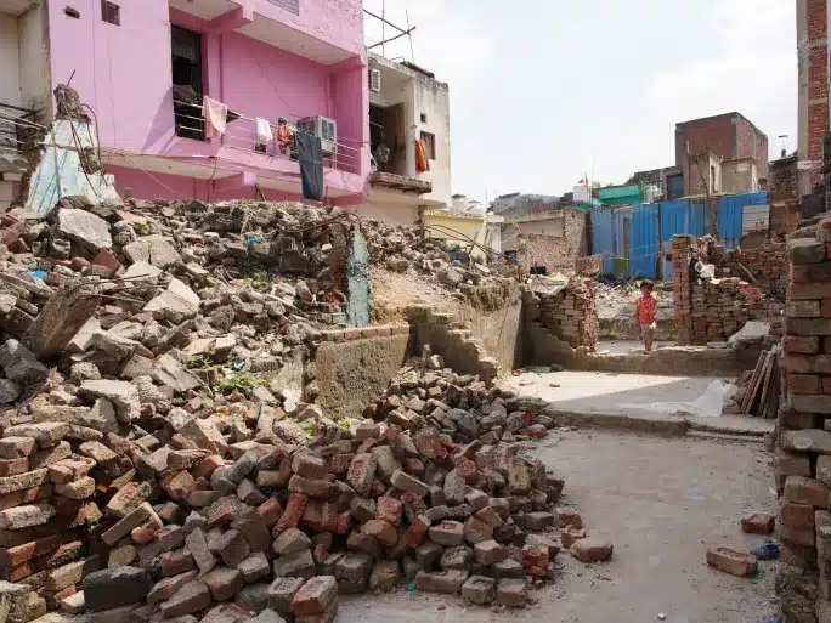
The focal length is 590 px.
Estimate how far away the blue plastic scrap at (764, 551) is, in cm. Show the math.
Endpoints: (750, 553), (779, 548)
True size ≈ 19.1 cm
Apparent size = √((779 − 750)² + (553 − 548)²) = 29 px
Depth = focal length × true size ÷ apparent size = 590 × 19.1 ÷ 29 = 388.6 cm
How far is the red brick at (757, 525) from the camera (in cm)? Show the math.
Endpoints: (740, 523), (774, 523)
True size ≈ 24.3 cm
Apparent size = 774 − 740 = 34 px
Depth = focal length × true size ÷ apparent size = 590 × 24.3 ÷ 34 = 421.7 cm
